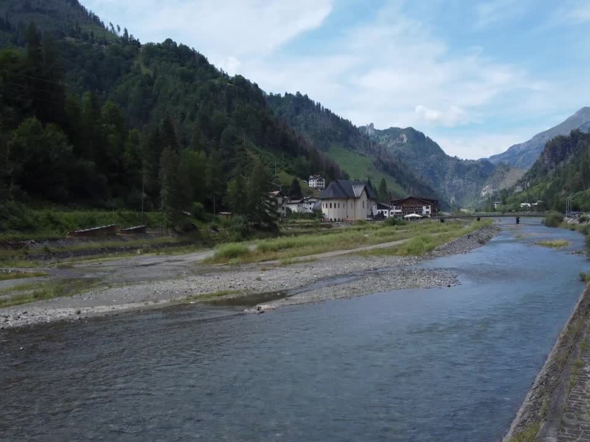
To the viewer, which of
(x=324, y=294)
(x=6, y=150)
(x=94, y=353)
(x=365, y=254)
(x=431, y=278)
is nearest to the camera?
(x=94, y=353)

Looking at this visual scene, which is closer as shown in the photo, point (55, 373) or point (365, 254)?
point (55, 373)

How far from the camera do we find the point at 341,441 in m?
9.83

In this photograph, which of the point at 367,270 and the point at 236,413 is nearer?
the point at 236,413

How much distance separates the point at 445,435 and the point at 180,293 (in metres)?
19.5

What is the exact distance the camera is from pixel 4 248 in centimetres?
4535

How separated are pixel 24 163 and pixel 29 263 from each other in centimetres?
3032

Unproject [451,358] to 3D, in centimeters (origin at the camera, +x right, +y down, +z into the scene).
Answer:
(505, 447, 1564)

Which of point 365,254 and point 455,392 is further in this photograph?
point 365,254

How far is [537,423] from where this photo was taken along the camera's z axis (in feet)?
32.5

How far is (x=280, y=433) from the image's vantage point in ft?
33.3

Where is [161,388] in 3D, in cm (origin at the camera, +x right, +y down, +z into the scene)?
(-362, 457, 1249)

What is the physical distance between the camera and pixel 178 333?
18.3 metres

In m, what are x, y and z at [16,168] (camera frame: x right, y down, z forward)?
(-38.75, -7.30, 62.48)

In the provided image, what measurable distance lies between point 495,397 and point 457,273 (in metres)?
26.8

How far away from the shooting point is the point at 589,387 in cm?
1156

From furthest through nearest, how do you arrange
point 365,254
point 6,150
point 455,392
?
point 6,150 > point 365,254 > point 455,392

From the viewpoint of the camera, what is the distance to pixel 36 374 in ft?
43.8

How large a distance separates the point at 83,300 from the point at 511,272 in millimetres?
31589

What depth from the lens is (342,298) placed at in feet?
87.9

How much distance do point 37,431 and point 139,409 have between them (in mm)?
2243

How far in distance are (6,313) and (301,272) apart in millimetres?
22113

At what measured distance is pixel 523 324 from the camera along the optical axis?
2055 cm
